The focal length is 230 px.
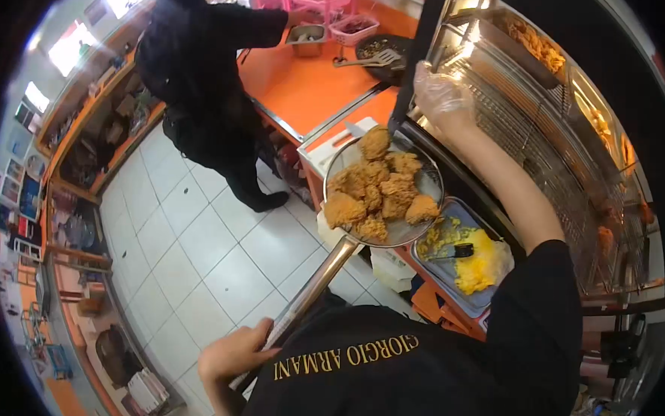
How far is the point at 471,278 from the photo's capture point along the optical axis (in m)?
0.520

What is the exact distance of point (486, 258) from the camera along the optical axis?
1.685 ft

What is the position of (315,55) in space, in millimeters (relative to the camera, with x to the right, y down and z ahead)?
(-75, -607, 772)

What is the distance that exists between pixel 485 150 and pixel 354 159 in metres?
0.397

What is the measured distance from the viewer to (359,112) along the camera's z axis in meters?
0.725

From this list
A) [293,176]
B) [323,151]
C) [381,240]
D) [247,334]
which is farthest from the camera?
[293,176]

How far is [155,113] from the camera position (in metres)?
1.797

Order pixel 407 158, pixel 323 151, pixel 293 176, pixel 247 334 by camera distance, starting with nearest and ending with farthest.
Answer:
pixel 247 334 < pixel 407 158 < pixel 323 151 < pixel 293 176

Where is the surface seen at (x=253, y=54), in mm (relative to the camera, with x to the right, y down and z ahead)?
(-355, -683, 814)

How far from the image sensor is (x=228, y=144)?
839mm

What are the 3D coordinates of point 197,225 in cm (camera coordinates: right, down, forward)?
(-101.6, 12.3, 151.7)

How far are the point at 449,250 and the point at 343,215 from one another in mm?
324

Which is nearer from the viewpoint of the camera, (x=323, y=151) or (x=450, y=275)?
(x=450, y=275)

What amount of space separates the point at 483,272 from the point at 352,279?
0.938 metres

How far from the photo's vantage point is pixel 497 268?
0.495 m

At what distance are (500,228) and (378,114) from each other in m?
0.535

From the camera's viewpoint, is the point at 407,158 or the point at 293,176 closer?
the point at 407,158

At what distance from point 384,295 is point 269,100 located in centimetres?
118.3

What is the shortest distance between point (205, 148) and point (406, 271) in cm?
102.7

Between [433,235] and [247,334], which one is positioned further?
[433,235]

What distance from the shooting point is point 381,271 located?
3.633 feet

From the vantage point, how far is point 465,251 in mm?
525

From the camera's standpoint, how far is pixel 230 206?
5.052ft
